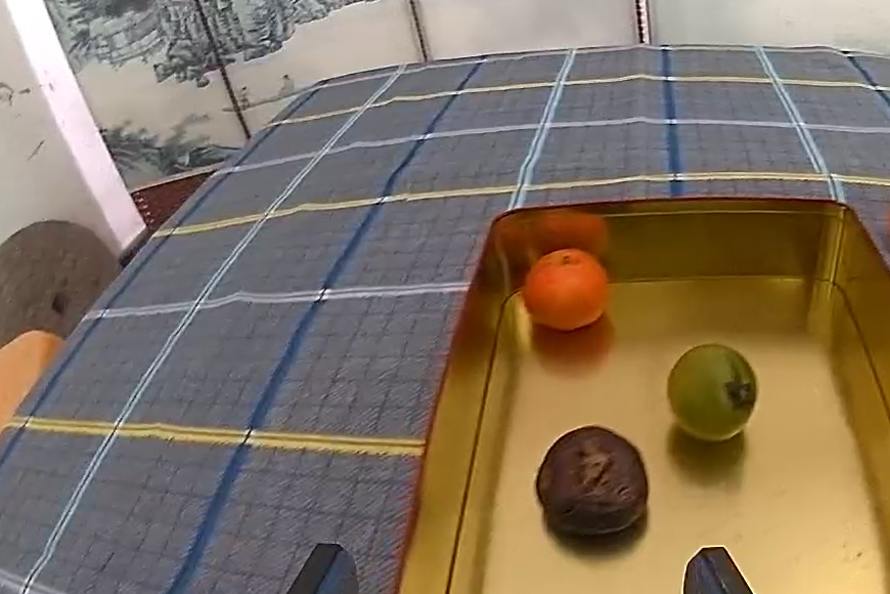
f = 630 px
(1) A tool is carried from the green fruit at pixel (712, 391) straight over to the orange fruit at pixel (565, 288). Does it head left or right in the picture?
Solution: Left.
(2) If image x increased to the left instead, would the x of the green fruit at pixel (712, 391) minus the x of the orange fruit at pixel (565, 288) be positive or negative?
Solution: Negative.
(3) Which vertical line of a 3x3 composition grid lies closer to the dark brown wrinkled fruit at pixel (593, 479): left or right?
Solution: Right.
(4) Reading the image from its top edge downward, does the orange fruit at pixel (565, 288) come after the green fruit at pixel (712, 391)?
Solution: No.
